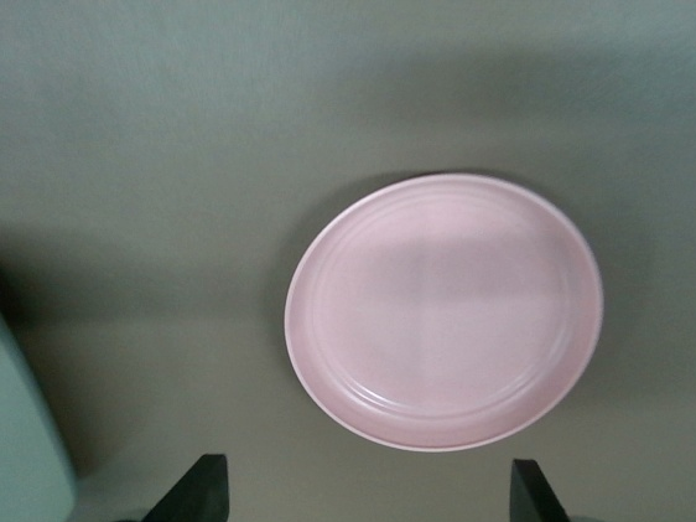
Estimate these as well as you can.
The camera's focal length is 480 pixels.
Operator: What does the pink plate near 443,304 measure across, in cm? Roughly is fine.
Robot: 20 centimeters
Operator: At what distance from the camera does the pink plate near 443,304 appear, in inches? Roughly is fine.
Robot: 12 inches
